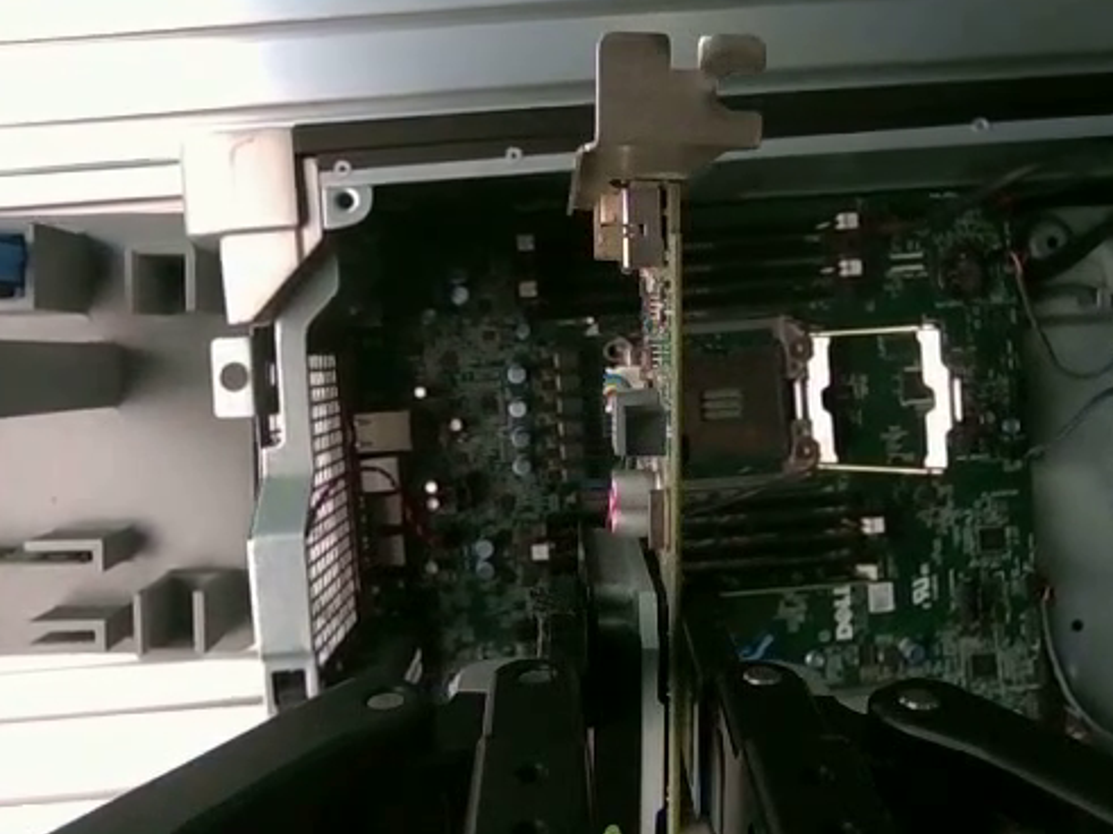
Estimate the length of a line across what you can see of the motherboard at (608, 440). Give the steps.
Physical span: about 30.3 cm
Opposite edges: (355, 432), (1025, 454)
Apparent span = sqrt((1025 - 355)^2 + (454 - 432)^2) = 670 px
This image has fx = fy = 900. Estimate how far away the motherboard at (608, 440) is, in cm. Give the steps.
Depth = focal length * physical span / apparent span = 900 * 30.3 / 670 = 40.7 cm
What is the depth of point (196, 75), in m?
0.426
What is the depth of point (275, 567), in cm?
25.8
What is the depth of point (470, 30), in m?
0.427
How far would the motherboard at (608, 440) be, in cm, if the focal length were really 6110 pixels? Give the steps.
Depth = focal length * physical span / apparent span = 6110 * 30.3 / 670 = 276.3 cm
